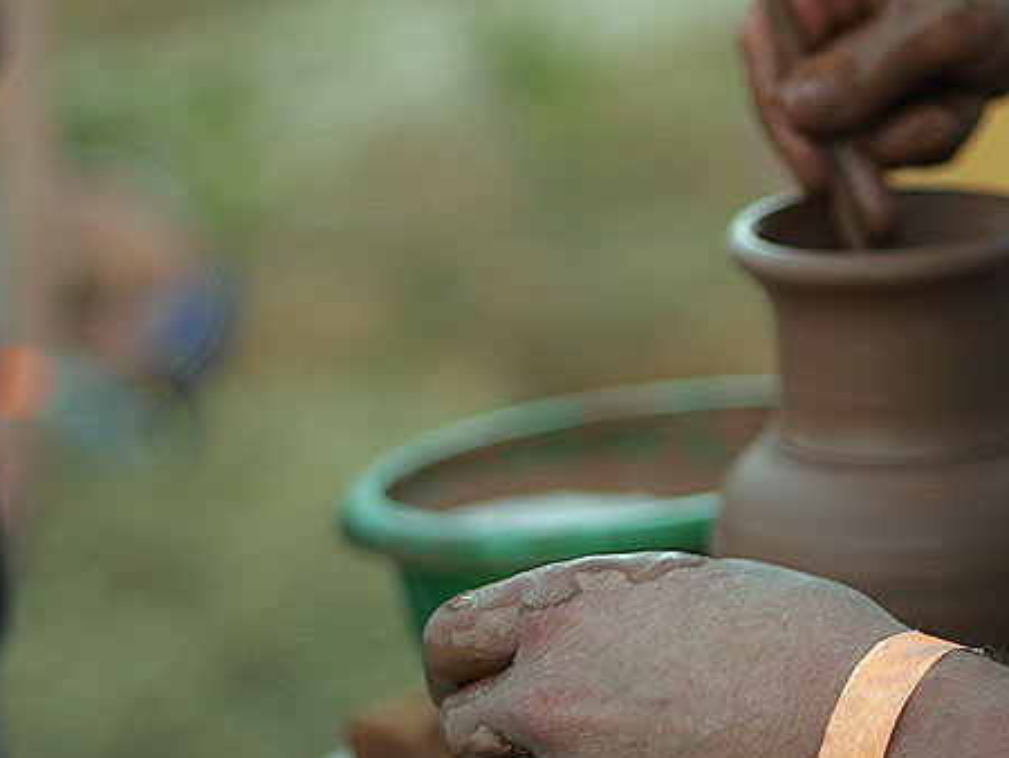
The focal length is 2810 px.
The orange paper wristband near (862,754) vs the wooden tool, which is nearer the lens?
The orange paper wristband

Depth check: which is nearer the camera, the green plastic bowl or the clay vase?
The clay vase

